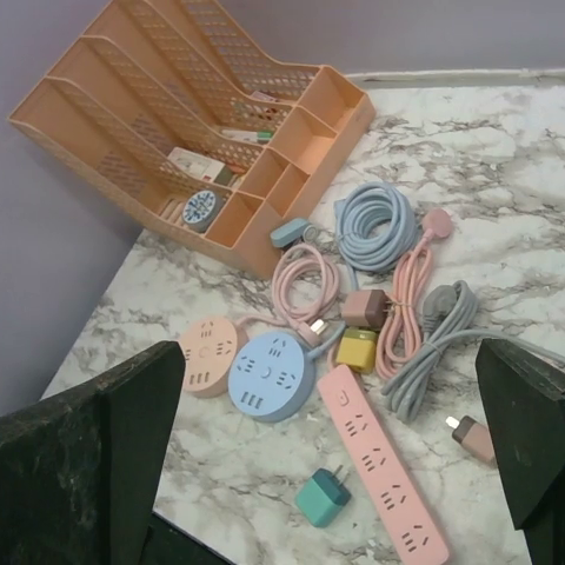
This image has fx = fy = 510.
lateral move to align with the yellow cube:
1.1 centimetres right
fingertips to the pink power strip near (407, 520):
39.2 centimetres
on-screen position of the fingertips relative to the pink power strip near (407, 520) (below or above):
above
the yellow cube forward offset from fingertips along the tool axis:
23.9 centimetres
